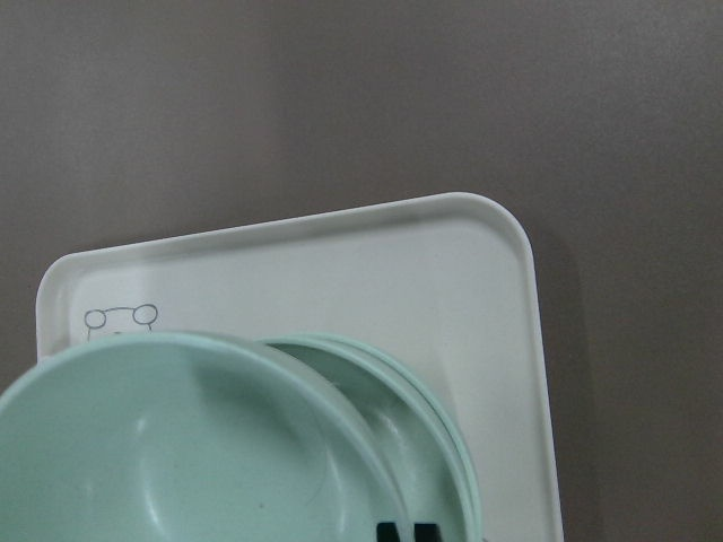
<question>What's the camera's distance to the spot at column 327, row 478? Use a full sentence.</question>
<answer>In camera coordinates, the spot at column 327, row 478 has a depth of 20 centimeters.</answer>
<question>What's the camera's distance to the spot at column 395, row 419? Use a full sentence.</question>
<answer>In camera coordinates, the spot at column 395, row 419 has a depth of 24 centimeters.</answer>
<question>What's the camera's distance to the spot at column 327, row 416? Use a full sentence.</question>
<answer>In camera coordinates, the spot at column 327, row 416 has a depth of 20 centimeters.</answer>
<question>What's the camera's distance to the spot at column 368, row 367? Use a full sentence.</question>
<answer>In camera coordinates, the spot at column 368, row 367 has a depth of 25 centimeters.</answer>
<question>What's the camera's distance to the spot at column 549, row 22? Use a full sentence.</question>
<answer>In camera coordinates, the spot at column 549, row 22 has a depth of 24 centimeters.</answer>
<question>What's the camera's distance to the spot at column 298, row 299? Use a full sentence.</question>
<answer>In camera coordinates, the spot at column 298, row 299 has a depth of 28 centimeters.</answer>
